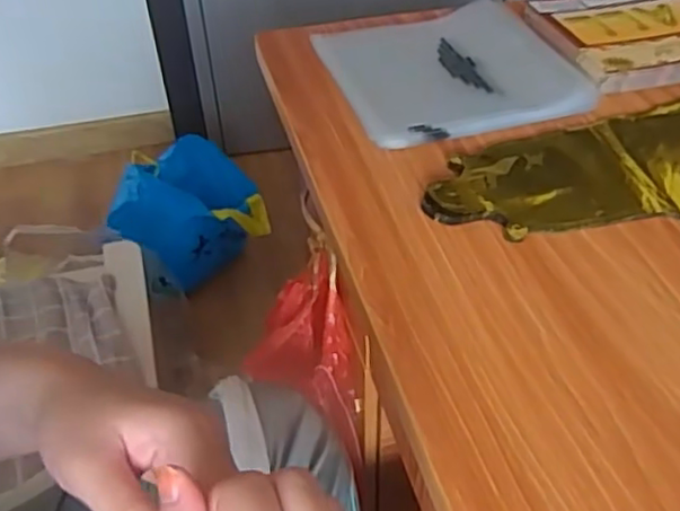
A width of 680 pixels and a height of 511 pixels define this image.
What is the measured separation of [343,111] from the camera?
63.7 cm

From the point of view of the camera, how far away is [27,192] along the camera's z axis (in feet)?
6.42

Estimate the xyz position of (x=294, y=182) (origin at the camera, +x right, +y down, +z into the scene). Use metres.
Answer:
(-0.122, -0.197, 1.990)

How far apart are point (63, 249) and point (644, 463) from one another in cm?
120.5

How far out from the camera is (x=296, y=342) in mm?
709

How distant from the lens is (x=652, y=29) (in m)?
0.70

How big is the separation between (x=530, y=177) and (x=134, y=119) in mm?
1602

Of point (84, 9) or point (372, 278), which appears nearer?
point (372, 278)

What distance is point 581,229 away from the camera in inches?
20.00

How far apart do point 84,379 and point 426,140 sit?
0.36m

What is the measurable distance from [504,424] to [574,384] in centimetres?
5.3

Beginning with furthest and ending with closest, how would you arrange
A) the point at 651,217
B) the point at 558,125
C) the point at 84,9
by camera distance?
the point at 84,9 > the point at 558,125 > the point at 651,217

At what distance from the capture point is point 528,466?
0.36 m

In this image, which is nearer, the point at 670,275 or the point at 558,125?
the point at 670,275

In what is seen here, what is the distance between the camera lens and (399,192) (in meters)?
0.54

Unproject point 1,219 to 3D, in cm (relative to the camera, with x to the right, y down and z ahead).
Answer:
(-90.0, -9.0, 194.0)

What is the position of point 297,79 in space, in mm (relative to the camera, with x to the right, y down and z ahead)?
(-40, -168, 704)

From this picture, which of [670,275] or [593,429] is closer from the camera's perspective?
[593,429]

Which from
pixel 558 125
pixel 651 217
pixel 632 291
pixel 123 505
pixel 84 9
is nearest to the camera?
pixel 123 505

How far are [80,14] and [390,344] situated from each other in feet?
5.59

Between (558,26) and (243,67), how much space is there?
1.34m

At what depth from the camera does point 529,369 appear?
0.41 metres

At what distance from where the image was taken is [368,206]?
1.741ft
